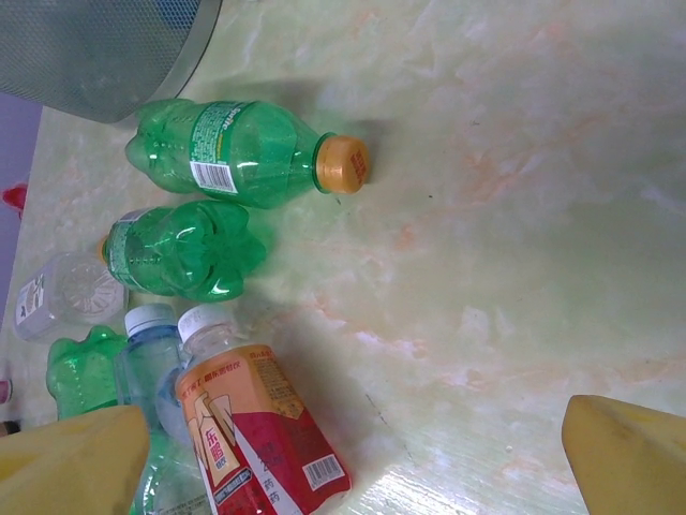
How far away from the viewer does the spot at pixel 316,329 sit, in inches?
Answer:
That's 10 in.
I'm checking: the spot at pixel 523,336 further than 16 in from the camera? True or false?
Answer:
false
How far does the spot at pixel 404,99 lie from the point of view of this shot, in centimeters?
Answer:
Approximately 23 cm.
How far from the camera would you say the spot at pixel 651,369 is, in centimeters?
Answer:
Roughly 16 cm.
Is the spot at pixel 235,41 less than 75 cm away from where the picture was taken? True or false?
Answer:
true
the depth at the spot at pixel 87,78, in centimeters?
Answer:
That's 31 cm.
